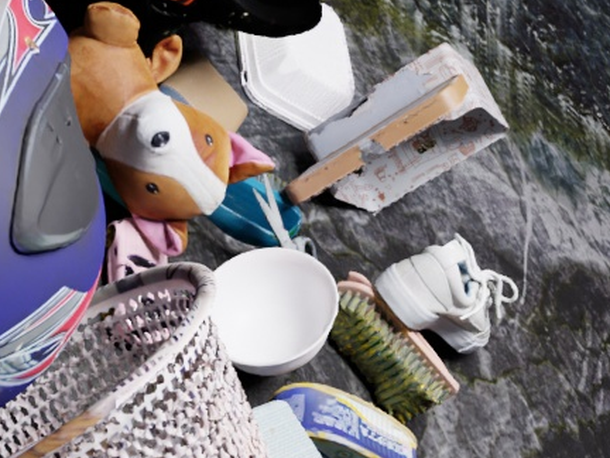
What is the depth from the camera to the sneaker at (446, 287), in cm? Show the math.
Opposite edges: (391, 264), (485, 345)
Physical size across the line of sight ≈ 12.0 cm
Size in pixels = √((485 − 391)² + (345 − 264)²) = 124 px
Focal length ≈ 1300 px
Depth = focal length × physical size ÷ size in pixels = 1300 × 12.0 ÷ 124 = 125.8 cm
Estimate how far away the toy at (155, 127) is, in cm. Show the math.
Opposite edges: (77, 31), (213, 215)
Physical size across the line of sight ≈ 18.3 cm
Size in pixels = √((213 − 77)² + (215 − 31)²) = 229 px
Depth = focal length × physical size ÷ size in pixels = 1300 × 18.3 ÷ 229 = 103.9 cm
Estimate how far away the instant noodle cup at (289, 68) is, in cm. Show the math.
Opposite edges: (242, 86), (349, 51)
Physical size across the line of sight ≈ 12.0 cm
Size in pixels = √((349 − 242)² + (86 − 51)²) = 113 px
Depth = focal length × physical size ÷ size in pixels = 1300 × 12.0 ÷ 113 = 138.1 cm
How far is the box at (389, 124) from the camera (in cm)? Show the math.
Opposite edges: (290, 199), (485, 81)
Physical size across the line of sight ≈ 21.8 cm
Size in pixels = √((485 − 290)² + (199 − 81)²) = 228 px
Depth = focal length × physical size ÷ size in pixels = 1300 × 21.8 ÷ 228 = 124.3 cm
